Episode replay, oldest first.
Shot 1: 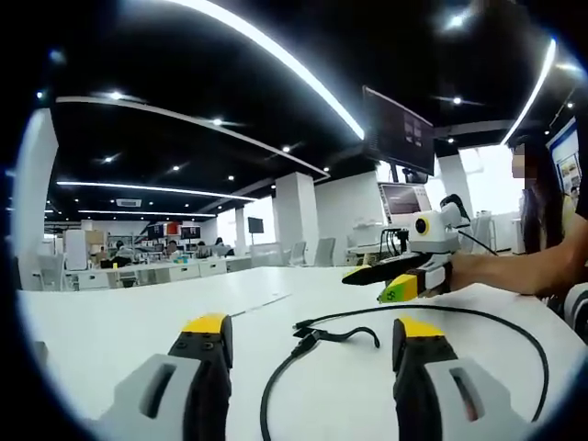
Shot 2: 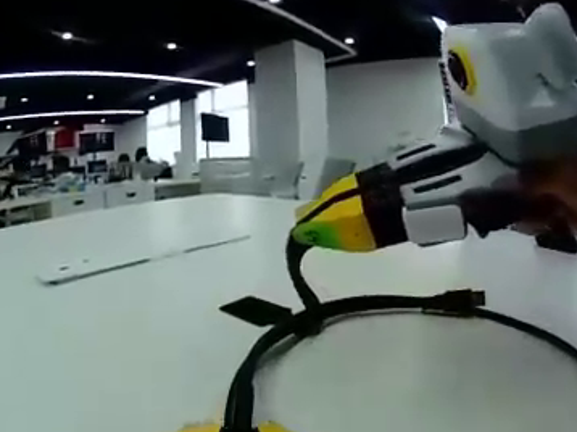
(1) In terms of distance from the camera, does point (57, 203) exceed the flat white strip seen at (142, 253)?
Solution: yes
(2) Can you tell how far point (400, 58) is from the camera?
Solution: approximately 463.4cm
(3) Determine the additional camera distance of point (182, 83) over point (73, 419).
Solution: approximately 534.8cm
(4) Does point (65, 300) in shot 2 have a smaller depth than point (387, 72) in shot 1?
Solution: yes
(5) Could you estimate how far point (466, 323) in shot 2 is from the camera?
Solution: approximately 22.1cm
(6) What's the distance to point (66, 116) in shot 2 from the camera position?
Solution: approximately 534.8cm
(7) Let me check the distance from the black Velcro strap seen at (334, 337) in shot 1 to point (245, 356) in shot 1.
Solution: approximately 12.5cm
